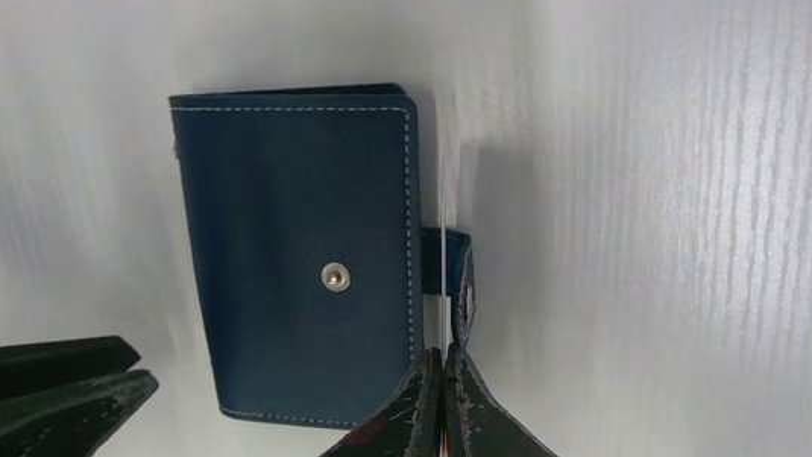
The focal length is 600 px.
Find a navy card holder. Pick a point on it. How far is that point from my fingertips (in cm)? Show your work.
Where the fingertips would meet: pixel (444, 362), depth ≈ 14.9 cm
Navy card holder: pixel (299, 176), depth ≈ 16.6 cm
Ahead = object depth - fingertip depth = 16.6 - 14.9 = 1.7 cm
Right of the fingertips ≈ -4.1 cm
Down from the fingertips ≈ -4.9 cm
Straight-line distance = √(ahead² + right² + down²) = √(1.7² + (-4.1)² + (-4.9)²) = 6.6 cm
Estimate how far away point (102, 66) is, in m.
0.189
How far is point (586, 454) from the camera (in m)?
0.195
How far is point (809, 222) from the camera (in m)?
0.158
